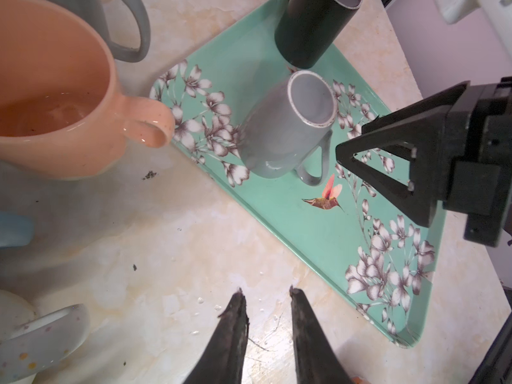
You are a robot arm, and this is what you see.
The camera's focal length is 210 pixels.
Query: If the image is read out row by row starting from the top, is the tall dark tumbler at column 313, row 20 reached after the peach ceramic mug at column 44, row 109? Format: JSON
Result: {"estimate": "no"}
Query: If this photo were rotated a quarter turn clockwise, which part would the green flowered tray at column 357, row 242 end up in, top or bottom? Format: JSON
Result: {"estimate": "bottom"}
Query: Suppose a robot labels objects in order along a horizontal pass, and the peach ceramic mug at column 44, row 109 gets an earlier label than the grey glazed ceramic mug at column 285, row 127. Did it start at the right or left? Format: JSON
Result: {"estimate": "left"}
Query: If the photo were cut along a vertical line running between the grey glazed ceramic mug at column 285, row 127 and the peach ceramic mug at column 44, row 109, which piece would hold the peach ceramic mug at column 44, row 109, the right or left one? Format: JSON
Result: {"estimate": "left"}
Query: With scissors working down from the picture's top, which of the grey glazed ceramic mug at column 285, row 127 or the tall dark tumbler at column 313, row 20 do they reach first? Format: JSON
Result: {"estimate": "the tall dark tumbler"}
